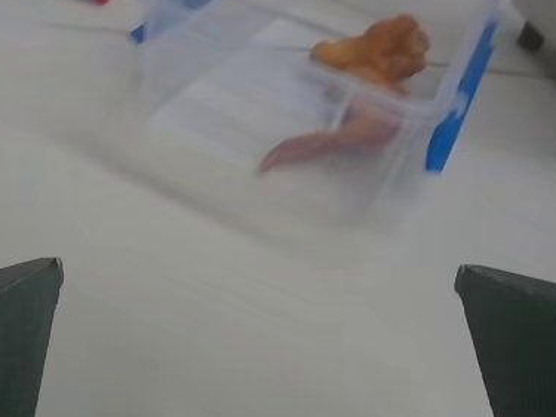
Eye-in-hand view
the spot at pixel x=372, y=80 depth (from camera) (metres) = 0.301
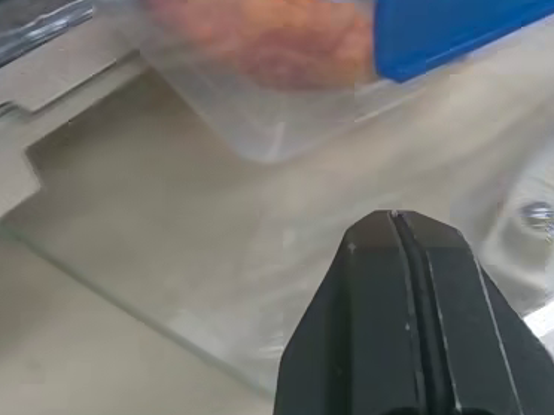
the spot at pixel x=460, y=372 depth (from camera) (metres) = 0.059
